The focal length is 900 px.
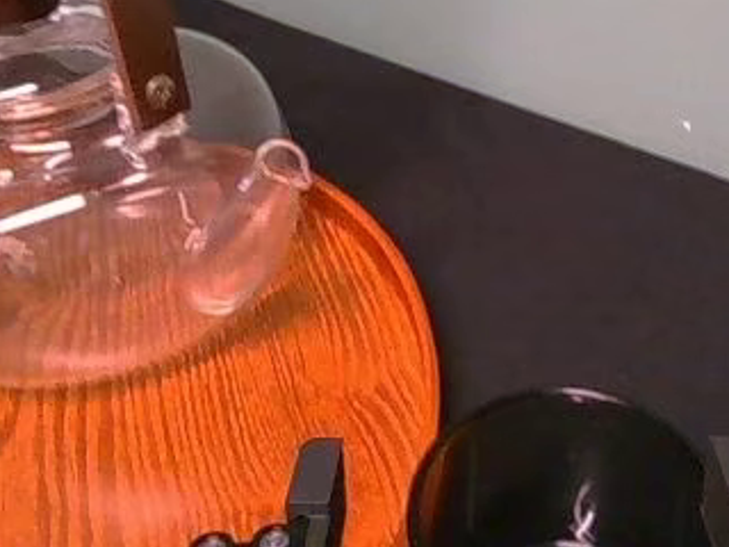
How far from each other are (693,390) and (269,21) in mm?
380

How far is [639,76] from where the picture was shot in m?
0.391

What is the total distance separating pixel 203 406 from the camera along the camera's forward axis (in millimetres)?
304

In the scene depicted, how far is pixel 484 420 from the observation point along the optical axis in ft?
0.708

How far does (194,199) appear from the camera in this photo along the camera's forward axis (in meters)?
0.283

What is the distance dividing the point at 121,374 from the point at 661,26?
0.256 m

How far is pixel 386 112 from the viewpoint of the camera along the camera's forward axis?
459 mm

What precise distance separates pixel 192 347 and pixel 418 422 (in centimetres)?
8.8

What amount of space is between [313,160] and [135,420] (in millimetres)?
167

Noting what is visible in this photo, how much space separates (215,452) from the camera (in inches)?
11.35

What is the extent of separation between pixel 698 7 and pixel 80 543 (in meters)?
0.296

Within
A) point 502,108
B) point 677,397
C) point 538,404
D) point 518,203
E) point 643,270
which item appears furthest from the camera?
point 502,108

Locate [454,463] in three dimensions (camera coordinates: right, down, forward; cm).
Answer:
(2.2, 4.5, 21.5)

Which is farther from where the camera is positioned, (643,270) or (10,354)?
(643,270)

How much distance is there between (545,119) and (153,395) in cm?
23.2

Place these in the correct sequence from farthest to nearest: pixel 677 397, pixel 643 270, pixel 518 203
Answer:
pixel 518 203 → pixel 643 270 → pixel 677 397

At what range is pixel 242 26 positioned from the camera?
56.6 centimetres

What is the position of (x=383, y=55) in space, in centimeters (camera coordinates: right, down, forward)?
(1.1, -12.5, 51.1)

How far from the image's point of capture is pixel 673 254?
343mm

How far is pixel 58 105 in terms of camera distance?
10.88 inches

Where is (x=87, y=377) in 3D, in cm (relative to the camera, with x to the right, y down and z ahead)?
(-8.6, 3.2, 30.3)

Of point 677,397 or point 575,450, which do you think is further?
point 677,397

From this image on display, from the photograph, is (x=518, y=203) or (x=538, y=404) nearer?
(x=538, y=404)
